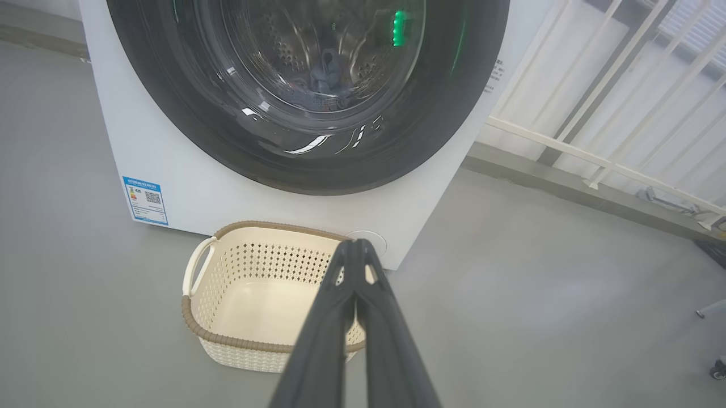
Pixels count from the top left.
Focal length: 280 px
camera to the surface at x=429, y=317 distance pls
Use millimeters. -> 598 mm.
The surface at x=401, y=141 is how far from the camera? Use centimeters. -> 40.2 cm.
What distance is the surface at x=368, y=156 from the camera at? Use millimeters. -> 417 mm.
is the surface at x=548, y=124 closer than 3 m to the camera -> Yes.
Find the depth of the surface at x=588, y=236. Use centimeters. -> 115.6 cm.
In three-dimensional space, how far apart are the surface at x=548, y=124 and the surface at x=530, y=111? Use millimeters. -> 133 mm.
